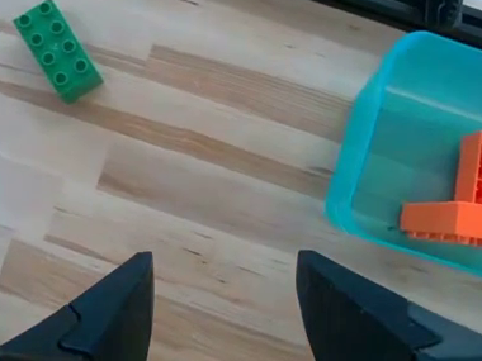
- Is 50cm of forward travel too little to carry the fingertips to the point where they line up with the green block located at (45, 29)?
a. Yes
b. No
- b. No
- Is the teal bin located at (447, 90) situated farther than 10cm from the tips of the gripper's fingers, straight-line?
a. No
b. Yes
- b. Yes
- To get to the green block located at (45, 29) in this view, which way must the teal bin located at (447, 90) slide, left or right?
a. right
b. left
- b. left
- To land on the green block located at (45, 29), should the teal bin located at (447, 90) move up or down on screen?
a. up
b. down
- a. up
